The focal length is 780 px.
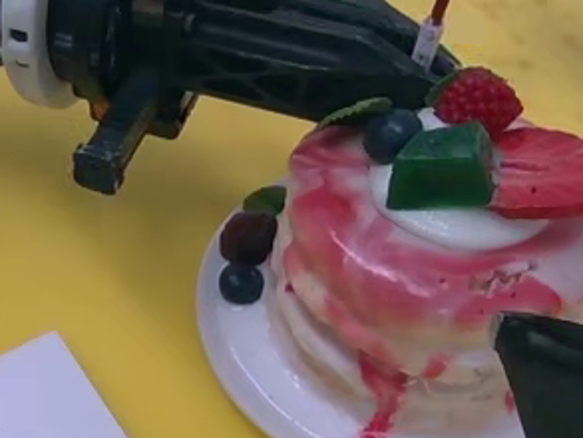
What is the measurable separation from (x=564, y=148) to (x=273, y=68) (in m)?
0.075

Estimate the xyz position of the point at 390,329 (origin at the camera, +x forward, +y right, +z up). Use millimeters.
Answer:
(199, 24, -28)

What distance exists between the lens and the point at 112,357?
0.788 ft

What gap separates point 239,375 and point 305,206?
0.057m

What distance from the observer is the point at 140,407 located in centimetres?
23.0

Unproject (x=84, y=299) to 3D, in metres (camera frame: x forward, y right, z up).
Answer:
(0.253, -0.069, -0.027)

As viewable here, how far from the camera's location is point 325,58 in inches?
8.45

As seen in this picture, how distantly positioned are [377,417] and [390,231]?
0.057m

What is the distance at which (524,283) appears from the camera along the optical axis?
0.195 m

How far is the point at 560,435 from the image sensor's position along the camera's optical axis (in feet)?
0.303

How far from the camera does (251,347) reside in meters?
0.235

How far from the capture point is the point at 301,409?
8.81 inches

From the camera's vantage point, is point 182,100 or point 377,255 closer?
point 377,255

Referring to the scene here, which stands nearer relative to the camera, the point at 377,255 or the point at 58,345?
the point at 377,255

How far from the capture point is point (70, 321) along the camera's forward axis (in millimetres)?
247

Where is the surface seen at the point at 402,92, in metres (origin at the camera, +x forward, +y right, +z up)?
(0.214, 0.029, 0.033)

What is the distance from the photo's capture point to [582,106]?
14.15 inches

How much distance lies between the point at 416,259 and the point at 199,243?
0.104m

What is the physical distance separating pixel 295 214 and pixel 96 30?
7.3 centimetres

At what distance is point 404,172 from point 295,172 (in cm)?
3.4
